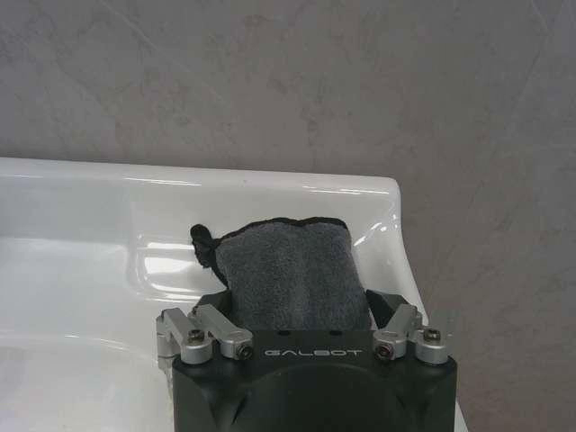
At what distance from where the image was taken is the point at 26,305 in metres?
0.265

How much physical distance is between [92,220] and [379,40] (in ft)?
0.871

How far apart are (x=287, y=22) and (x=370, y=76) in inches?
2.76

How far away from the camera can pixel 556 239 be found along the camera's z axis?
35.3 centimetres

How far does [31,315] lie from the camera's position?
0.259 m

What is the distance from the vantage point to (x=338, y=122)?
277 millimetres

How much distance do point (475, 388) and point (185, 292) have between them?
51.2 cm

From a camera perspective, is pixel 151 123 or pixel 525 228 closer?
pixel 151 123

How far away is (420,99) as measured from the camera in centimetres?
26.5

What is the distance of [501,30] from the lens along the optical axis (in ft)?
0.773

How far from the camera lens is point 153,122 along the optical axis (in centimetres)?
27.7

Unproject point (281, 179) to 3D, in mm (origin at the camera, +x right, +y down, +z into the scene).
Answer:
(0, -33, 289)

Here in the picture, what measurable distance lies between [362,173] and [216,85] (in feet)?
0.461

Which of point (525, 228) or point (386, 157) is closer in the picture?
point (386, 157)

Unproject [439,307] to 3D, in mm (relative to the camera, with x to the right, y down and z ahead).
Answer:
(191, 106, 421)

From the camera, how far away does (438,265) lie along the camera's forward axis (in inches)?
14.81
